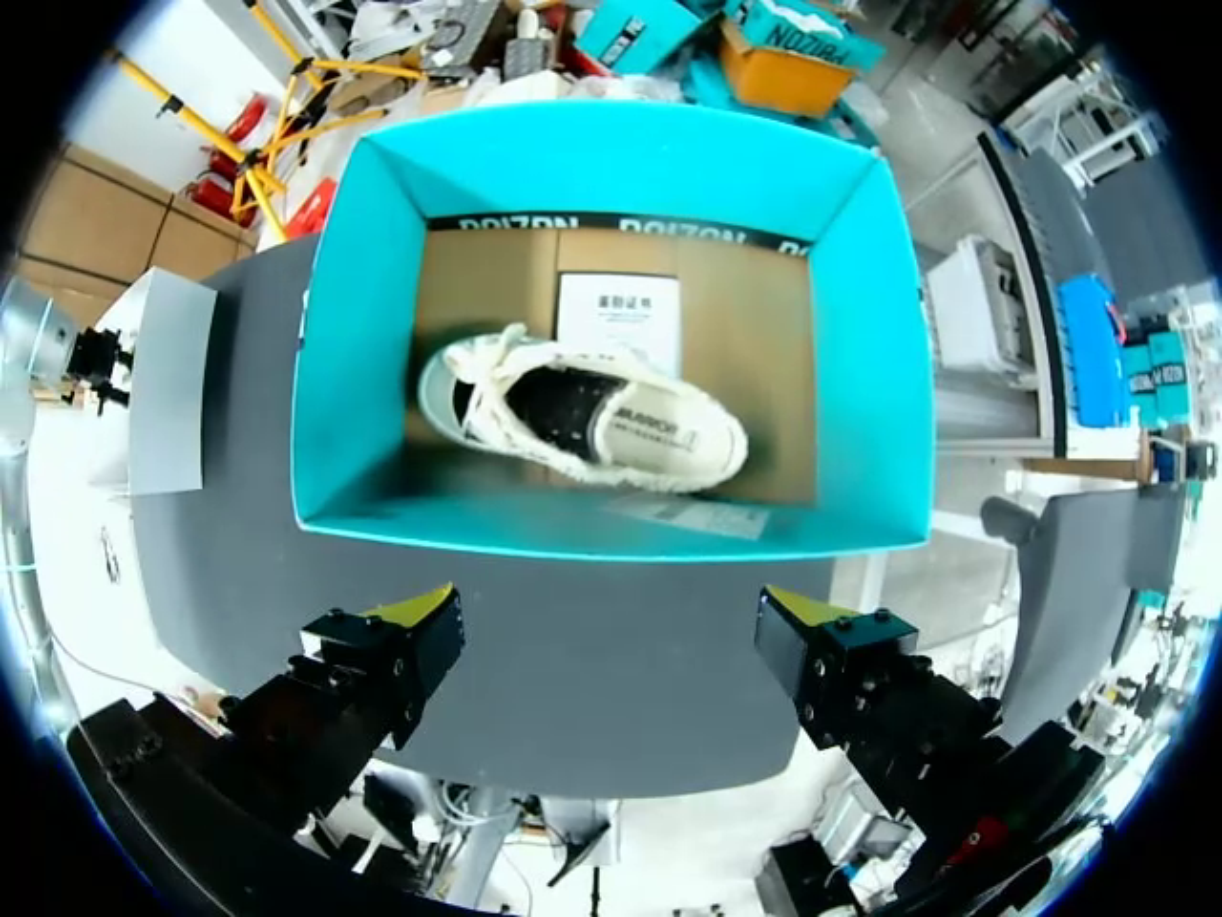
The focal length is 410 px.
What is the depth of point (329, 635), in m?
0.064
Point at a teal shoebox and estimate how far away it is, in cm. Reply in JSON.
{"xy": [426, 172], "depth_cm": 24.7}
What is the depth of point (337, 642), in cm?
6.2
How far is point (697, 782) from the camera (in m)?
0.356
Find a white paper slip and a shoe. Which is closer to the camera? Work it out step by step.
White paper slip: pixel (608, 310), depth ≈ 34.4 cm
Shoe: pixel (600, 419), depth ≈ 25.5 cm
Comparison: 25.5 < 34.4
Closer: shoe
